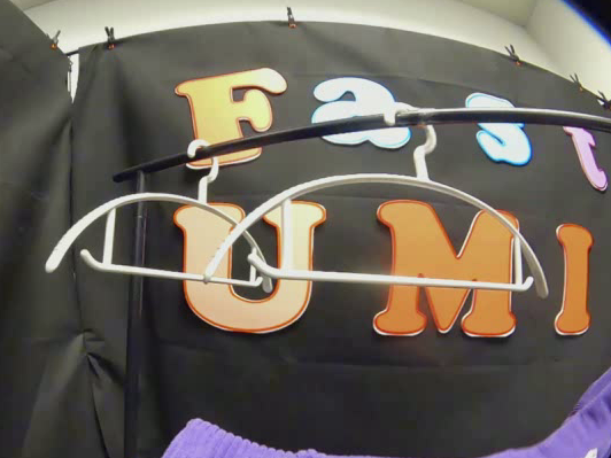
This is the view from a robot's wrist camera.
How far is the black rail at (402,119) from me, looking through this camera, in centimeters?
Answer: 35.5 cm or so.
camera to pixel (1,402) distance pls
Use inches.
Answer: Maybe 17.5 in.
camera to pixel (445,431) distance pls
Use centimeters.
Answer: 71.4 cm from the camera.
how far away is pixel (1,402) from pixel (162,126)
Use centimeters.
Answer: Roughly 87.4 cm in a straight line.
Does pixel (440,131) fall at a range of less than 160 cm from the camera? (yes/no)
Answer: yes
